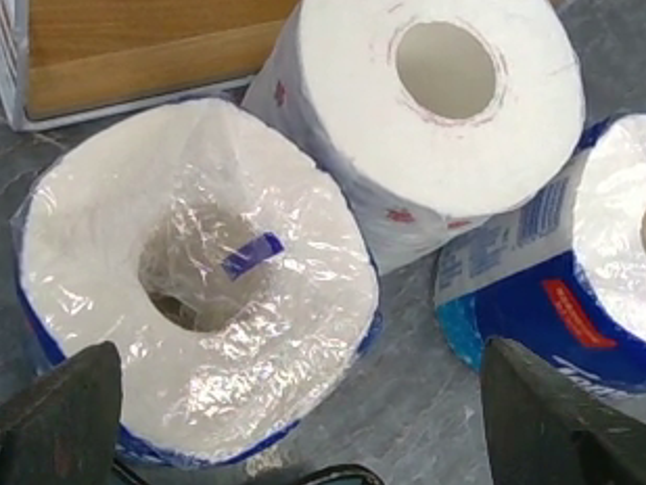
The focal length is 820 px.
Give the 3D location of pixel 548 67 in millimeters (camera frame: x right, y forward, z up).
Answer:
(83, 304, 64)

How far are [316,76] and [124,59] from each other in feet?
0.406

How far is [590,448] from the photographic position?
95mm

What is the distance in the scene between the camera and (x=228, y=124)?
253mm

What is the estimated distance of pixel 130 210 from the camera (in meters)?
0.238

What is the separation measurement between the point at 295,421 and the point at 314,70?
0.374ft

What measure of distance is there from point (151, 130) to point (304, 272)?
0.063m

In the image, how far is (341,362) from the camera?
250 millimetres

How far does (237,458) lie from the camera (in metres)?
0.231

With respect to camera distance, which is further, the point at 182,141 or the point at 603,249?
the point at 603,249

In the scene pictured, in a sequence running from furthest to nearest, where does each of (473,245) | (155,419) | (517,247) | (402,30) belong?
(473,245) > (517,247) > (402,30) > (155,419)

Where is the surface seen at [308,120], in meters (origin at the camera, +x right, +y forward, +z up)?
(-0.005, 0.274, 0.041)

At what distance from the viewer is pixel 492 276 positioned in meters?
0.345

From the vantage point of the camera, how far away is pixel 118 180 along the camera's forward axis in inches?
9.39

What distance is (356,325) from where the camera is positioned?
255mm

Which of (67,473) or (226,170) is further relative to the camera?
(226,170)

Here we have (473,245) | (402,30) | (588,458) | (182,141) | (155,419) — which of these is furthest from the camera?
(473,245)

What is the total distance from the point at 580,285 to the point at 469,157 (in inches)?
2.46

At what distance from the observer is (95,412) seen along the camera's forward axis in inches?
5.09

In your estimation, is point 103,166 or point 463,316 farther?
point 463,316

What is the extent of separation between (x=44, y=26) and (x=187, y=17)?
63mm

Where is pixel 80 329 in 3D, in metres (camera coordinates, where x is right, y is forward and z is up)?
(-0.067, 0.225, -0.024)

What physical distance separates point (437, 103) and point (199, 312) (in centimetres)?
11.6
